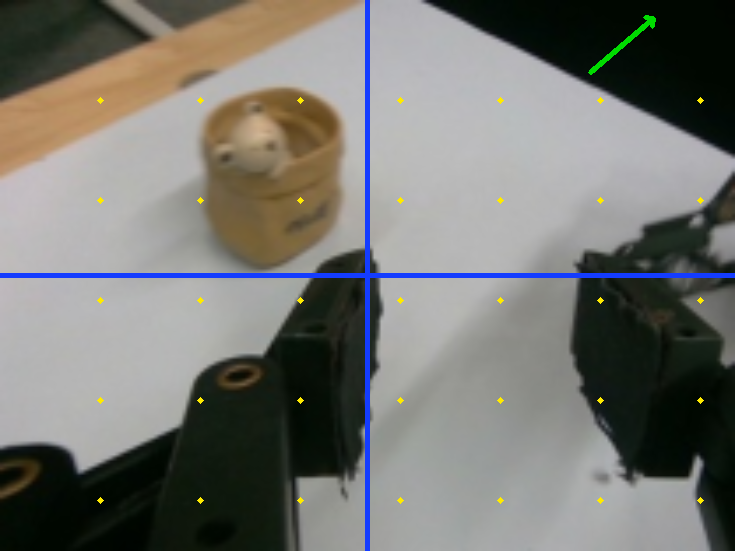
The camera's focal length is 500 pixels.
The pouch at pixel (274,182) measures 7.4 cm across.
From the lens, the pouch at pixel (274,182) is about 26.1 cm away.
